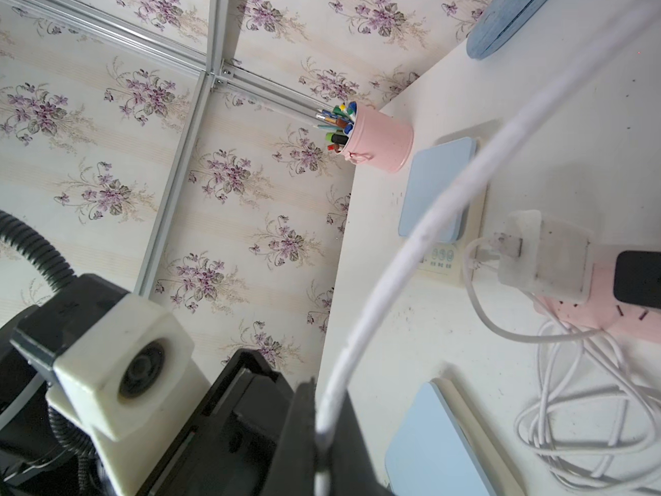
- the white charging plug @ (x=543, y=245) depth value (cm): 24
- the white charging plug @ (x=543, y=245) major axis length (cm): 8
